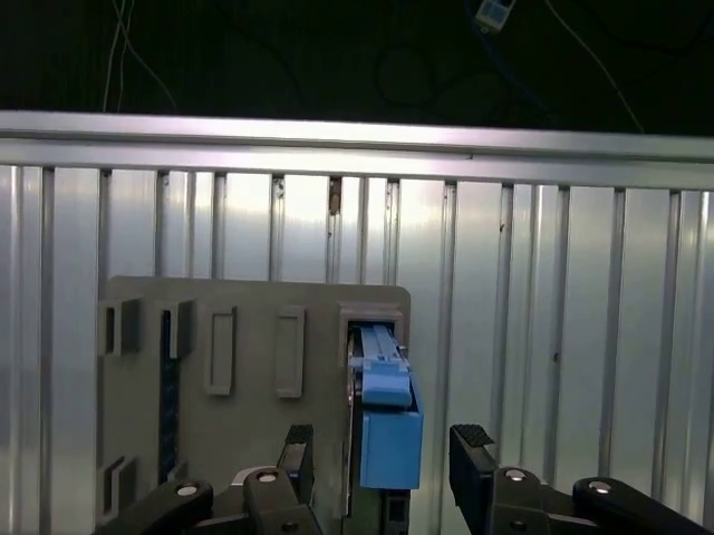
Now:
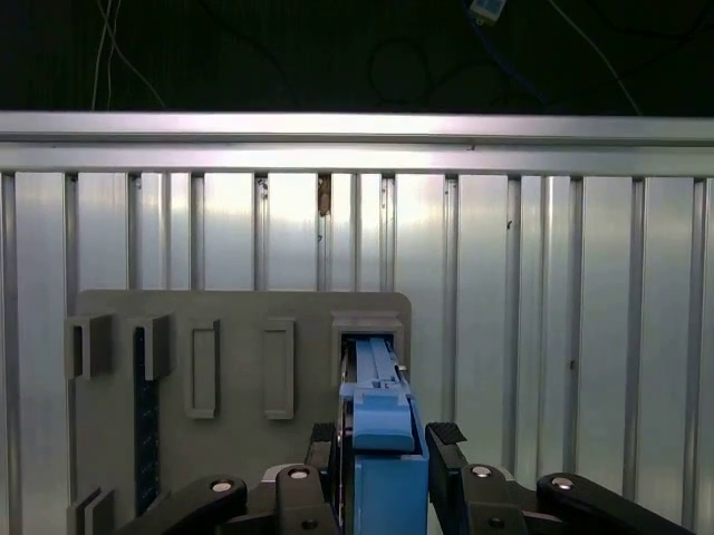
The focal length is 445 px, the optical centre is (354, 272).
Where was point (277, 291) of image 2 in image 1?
[289, 282]
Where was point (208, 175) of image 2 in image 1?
[229, 175]
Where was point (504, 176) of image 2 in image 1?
[499, 184]
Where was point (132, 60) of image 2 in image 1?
[144, 57]
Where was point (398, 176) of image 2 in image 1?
[403, 181]
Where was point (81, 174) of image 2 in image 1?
[115, 171]
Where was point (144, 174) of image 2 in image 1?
[172, 172]
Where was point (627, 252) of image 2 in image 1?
[608, 256]
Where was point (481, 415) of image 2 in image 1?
[471, 400]
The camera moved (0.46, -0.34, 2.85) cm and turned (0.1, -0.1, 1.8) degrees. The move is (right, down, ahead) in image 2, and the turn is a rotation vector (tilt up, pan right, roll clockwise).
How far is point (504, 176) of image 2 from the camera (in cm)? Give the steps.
Same point in image 1: (499, 184)
Lens distortion: small
With the camera's turn undone = (499, 184) rotated by (-0.1, 0.1, -1.8) degrees = (497, 180)
Parallax in x = 497 - 504 = -7 px, too small to triangulate
Estimated depth ~ 27.8 cm
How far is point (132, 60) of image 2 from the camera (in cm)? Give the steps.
Same point in image 1: (144, 57)
Lens distortion: small
With the camera's turn undone = (144, 57) rotated by (-0.1, 0.1, -1.8) degrees = (138, 65)
Parallax in x = 138 - 132 = 6 px, too small to triangulate
Estimated depth ~ 109.1 cm
